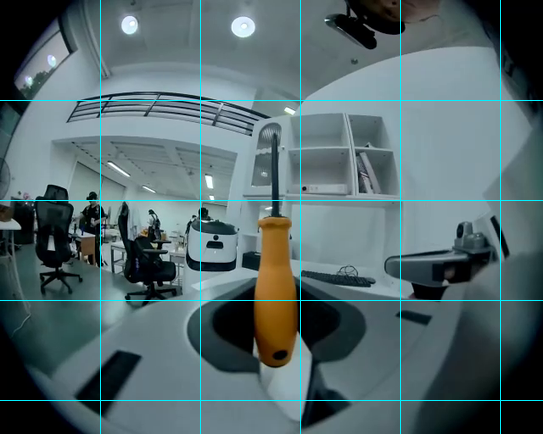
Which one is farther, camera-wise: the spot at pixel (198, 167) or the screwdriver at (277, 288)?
The spot at pixel (198, 167) is the farther one.
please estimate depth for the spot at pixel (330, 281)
Approximately 672mm.
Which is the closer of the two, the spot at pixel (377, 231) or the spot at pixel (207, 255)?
The spot at pixel (377, 231).
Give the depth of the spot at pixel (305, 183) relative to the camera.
966mm.
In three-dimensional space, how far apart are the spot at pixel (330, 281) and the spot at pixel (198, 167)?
I get 3804mm.
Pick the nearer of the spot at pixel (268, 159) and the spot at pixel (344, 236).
The spot at pixel (268, 159), it seems.
